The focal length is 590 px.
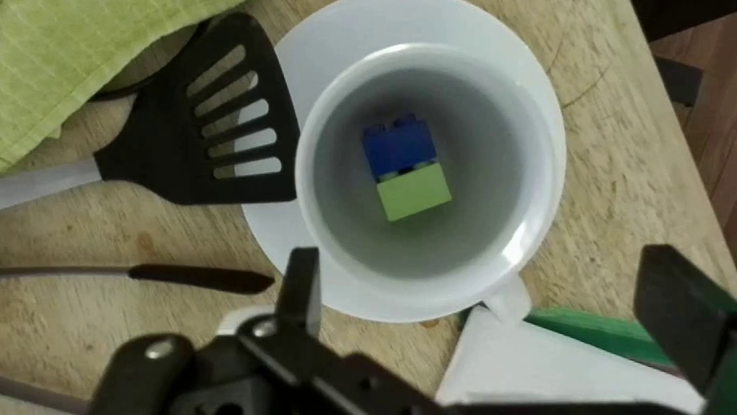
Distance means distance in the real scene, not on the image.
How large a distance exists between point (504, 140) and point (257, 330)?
148mm

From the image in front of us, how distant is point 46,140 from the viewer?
30.9 cm

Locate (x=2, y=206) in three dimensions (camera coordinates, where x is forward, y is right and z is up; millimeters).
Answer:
(289, -180, 0)

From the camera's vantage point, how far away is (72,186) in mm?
298

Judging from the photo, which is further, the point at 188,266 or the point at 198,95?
the point at 188,266

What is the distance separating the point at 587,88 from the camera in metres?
0.320

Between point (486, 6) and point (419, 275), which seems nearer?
point (419, 275)

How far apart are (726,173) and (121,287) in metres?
1.394

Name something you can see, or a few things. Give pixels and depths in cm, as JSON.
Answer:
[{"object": "blue block", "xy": [400, 149], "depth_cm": 28.3}, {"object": "wooden table", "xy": [620, 169], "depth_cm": 32.5}, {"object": "white mug", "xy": [492, 161], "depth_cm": 24.8}, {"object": "black spatula", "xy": [164, 145], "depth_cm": 30.0}, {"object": "yellow block", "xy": [414, 191], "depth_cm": 28.4}, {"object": "white saucer", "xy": [404, 14], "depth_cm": 29.9}]

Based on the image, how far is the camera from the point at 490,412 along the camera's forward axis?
95 mm

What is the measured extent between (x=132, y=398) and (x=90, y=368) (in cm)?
25.8

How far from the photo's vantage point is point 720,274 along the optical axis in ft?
1.099

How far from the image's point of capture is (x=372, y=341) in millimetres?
325

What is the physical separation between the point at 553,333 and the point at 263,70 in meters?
0.208

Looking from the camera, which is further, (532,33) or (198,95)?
(532,33)

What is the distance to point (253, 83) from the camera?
291 millimetres

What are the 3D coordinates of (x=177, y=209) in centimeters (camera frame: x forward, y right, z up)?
(31.5, -10.2, -0.1)

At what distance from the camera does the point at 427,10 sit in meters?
0.299
